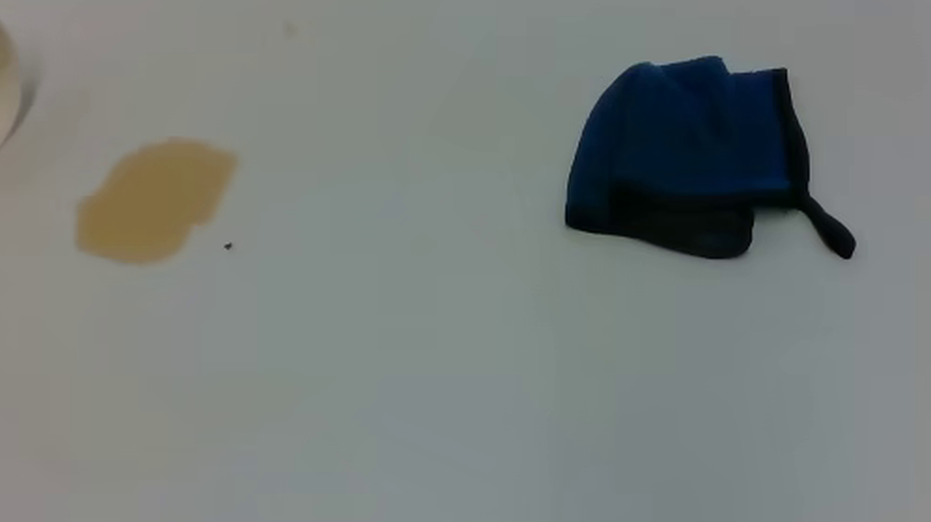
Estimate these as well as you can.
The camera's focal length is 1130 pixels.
Query: Turned a quarter turn counterclockwise, would the brown stain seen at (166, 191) sit above the blue rag in the picture?
Result: no
Query: Of the two ends of the x-interval covering the blue rag and the brown stain, which, right or left, is set by the blue rag?
Result: right
